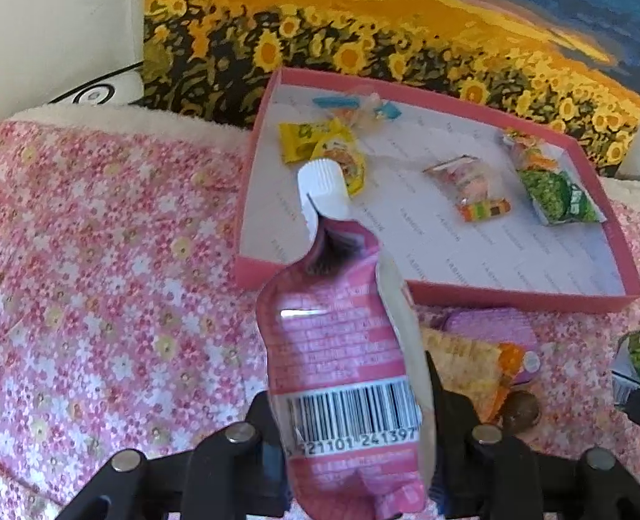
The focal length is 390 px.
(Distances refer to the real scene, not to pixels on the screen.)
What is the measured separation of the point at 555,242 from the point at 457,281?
0.345 feet

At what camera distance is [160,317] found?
0.185 metres

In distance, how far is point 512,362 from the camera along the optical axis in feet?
0.541

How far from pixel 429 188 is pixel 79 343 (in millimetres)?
240

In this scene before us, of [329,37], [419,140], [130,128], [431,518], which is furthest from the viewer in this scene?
[419,140]

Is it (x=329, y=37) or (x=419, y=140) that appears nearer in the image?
(x=329, y=37)

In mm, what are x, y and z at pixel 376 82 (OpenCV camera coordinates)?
(41, -138, 271)

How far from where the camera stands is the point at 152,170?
0.221 metres

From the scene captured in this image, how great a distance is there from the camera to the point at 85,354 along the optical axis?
165 millimetres

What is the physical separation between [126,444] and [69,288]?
91 millimetres

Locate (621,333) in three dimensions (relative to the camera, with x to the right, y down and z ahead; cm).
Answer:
(23.2, 5.8, 22.5)

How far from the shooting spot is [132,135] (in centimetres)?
22.6

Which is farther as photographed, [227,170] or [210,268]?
[227,170]

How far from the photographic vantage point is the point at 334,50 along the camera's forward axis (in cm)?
26.0

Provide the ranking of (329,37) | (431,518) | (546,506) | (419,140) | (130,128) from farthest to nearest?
(419,140) → (329,37) → (130,128) → (431,518) → (546,506)

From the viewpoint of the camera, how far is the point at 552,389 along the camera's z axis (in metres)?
0.194

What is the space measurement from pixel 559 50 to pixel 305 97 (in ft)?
0.745

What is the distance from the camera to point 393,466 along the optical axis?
0.066 m

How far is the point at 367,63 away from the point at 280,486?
28.5 centimetres

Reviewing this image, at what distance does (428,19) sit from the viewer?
0.241 metres

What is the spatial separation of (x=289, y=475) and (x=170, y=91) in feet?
0.967

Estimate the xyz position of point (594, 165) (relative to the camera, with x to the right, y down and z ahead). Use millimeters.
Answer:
(298, -105, 331)

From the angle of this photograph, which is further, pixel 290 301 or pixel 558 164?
pixel 558 164
